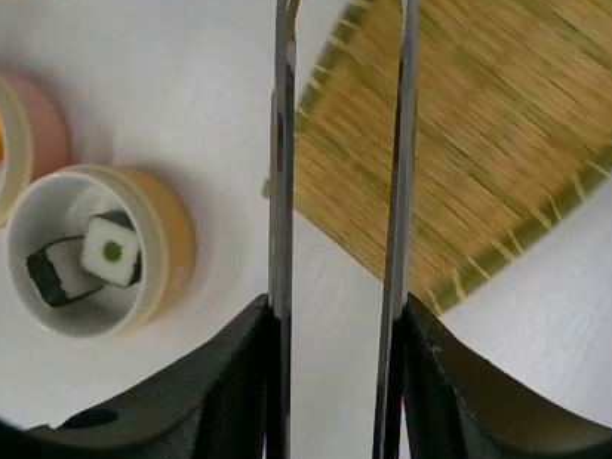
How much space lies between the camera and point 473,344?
13.96 inches

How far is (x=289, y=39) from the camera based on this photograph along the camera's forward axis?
366 mm

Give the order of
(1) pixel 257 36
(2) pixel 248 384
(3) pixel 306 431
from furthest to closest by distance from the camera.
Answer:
(3) pixel 306 431
(1) pixel 257 36
(2) pixel 248 384

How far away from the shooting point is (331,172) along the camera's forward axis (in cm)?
34.6

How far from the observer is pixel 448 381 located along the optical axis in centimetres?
8.7

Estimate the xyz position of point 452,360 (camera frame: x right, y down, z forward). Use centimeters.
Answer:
(2.5, 2.2, 9.7)

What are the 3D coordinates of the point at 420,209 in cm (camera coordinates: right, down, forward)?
(6.7, -1.2, 33.6)

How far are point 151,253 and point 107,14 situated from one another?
0.578ft

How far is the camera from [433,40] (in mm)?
330

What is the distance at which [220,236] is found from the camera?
1.322 ft

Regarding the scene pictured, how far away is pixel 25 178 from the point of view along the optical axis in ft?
1.299

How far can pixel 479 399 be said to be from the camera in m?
0.080

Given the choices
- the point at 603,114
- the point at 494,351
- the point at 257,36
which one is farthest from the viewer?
the point at 257,36

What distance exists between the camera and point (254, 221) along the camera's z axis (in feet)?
1.290

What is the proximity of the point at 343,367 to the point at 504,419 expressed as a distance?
1.057 ft

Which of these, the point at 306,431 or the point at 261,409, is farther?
the point at 306,431

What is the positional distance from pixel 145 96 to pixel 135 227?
0.339 feet

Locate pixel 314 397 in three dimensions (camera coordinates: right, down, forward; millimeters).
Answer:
(7, 114, 396)

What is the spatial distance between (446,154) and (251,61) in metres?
0.142

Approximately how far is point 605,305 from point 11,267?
1.224 ft

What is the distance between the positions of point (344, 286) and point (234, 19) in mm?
187

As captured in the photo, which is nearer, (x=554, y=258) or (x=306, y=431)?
(x=554, y=258)

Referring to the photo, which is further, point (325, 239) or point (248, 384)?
point (325, 239)
